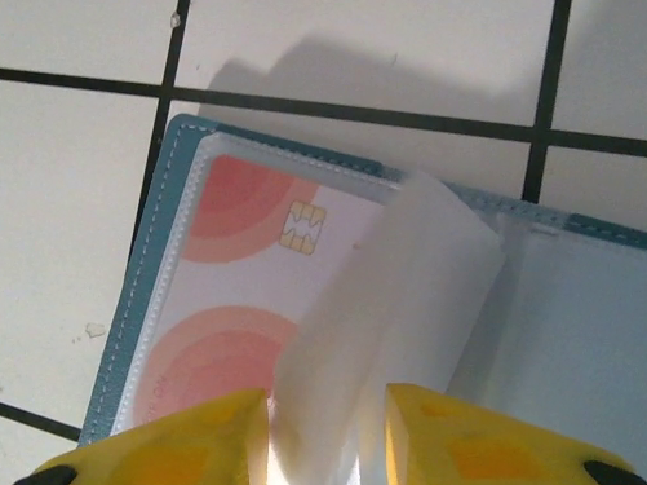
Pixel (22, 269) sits 6.0 in from the camera.
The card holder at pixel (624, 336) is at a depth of 4.5 in.
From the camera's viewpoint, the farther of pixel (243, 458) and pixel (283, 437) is pixel (283, 437).
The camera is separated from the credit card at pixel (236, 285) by 4.9 in.
